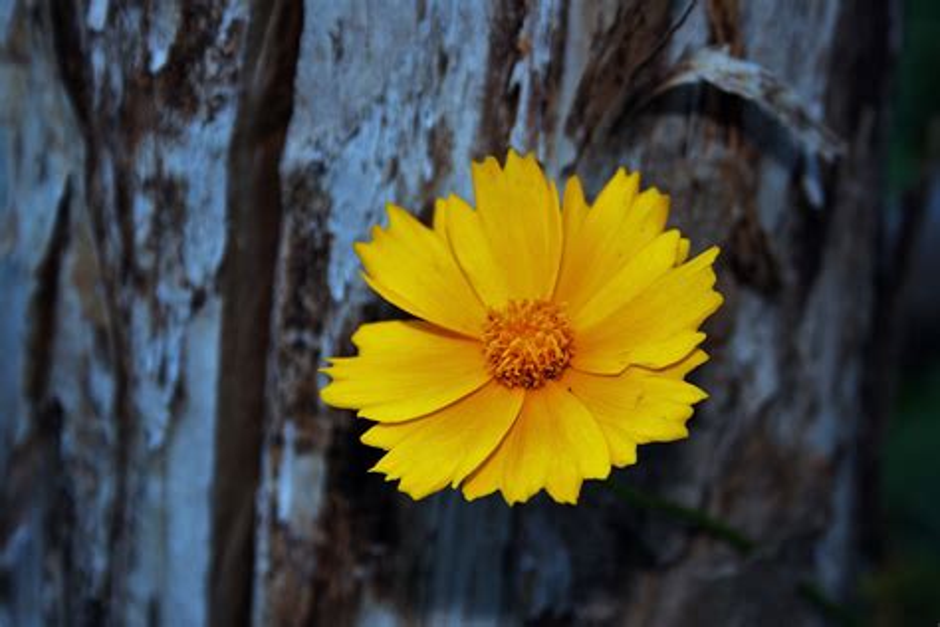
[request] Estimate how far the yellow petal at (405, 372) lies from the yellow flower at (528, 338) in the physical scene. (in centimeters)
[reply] About 1.7 centimeters apart.
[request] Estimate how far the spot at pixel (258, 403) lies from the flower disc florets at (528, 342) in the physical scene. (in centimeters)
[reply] About 5.6 centimeters apart.
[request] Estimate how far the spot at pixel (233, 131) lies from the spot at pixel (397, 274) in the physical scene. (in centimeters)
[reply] About 3.5 centimeters apart.
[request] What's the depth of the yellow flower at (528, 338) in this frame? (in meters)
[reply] The yellow flower at (528, 338) sits about 0.239 meters away.
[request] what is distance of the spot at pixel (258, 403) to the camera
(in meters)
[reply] Looks like 0.276 meters.
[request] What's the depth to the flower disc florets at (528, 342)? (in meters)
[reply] Roughly 0.238 meters.
